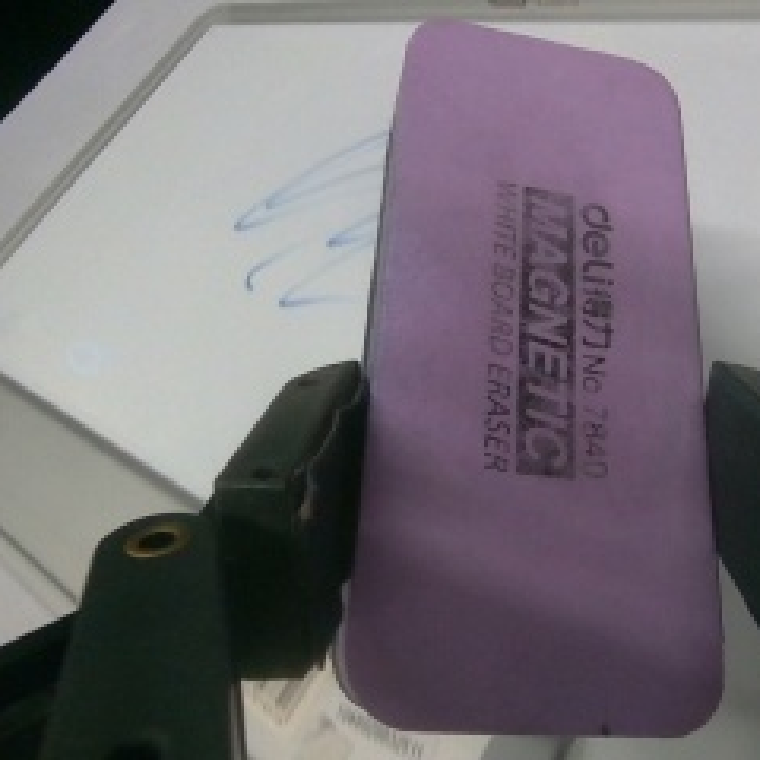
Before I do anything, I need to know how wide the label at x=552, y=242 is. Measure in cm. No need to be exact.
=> 2
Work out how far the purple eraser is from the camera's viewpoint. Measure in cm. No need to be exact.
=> 8
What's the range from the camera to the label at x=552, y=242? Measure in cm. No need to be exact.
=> 10
